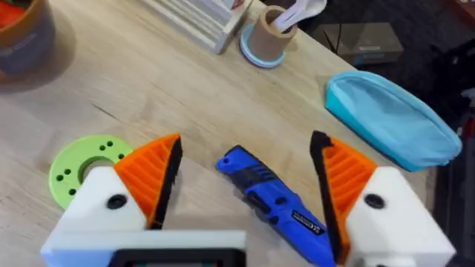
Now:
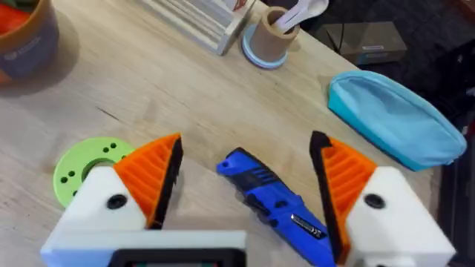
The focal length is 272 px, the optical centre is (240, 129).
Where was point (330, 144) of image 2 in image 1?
[331, 144]
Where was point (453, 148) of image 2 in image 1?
[448, 149]
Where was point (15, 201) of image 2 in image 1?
[9, 199]
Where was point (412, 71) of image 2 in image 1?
[408, 72]
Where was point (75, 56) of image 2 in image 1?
[71, 54]
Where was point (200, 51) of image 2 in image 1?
[198, 50]
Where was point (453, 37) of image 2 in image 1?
[449, 39]
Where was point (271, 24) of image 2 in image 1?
[269, 23]
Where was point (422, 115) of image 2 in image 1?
[418, 116]
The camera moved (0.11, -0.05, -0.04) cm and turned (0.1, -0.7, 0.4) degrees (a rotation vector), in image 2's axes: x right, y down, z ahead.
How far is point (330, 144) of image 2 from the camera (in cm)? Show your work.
In image 1: (331, 144)
Lens distortion: small
Without the rotation = (331, 144) rotated by (-0.1, 0.7, -0.4) degrees = (335, 144)
Parallax in x = 335 − 330 = 5 px, too small to triangulate
Depth by eye ≈ 16.5 cm
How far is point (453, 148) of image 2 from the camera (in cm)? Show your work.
In image 1: (448, 149)
Lens distortion: small
Without the rotation = (448, 149) rotated by (-0.1, 0.7, -0.4) degrees = (453, 148)
Parallax in x = 453 − 453 = 0 px, too small to triangulate
Depth by eye ≈ 41.4 cm
